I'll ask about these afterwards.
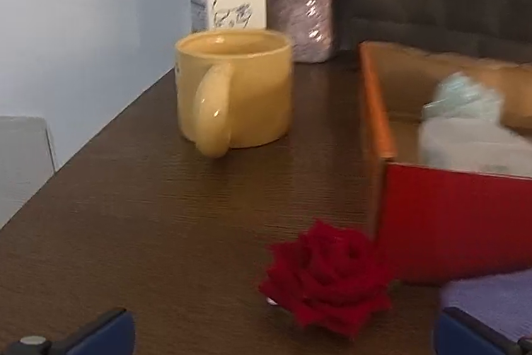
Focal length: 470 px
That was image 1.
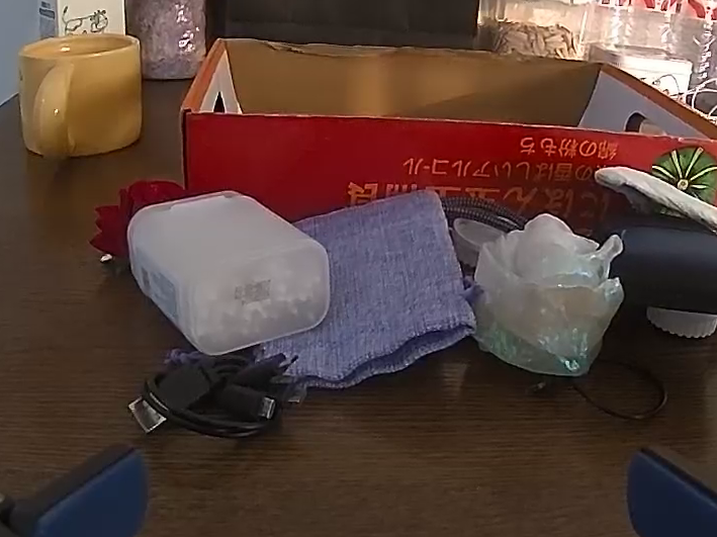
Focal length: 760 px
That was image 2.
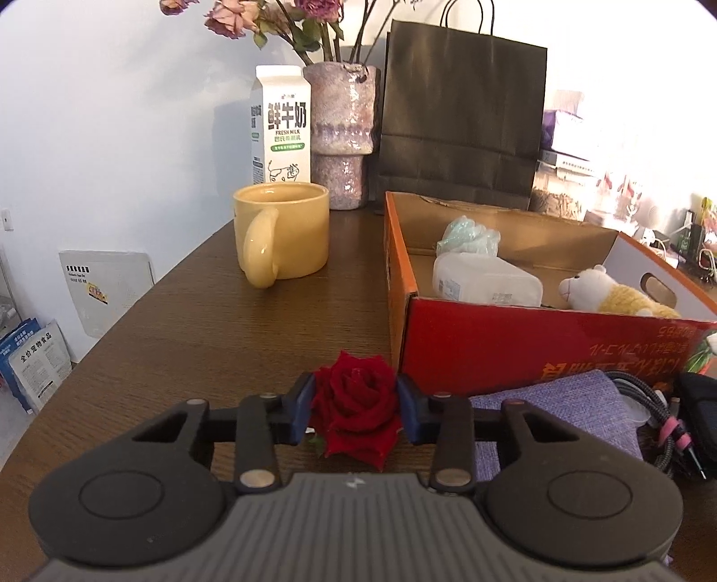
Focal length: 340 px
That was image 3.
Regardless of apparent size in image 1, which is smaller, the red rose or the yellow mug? The red rose
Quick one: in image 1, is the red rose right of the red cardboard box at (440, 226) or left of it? Left
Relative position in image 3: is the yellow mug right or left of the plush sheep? Left
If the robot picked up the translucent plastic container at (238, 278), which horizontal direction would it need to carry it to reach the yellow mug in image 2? Left
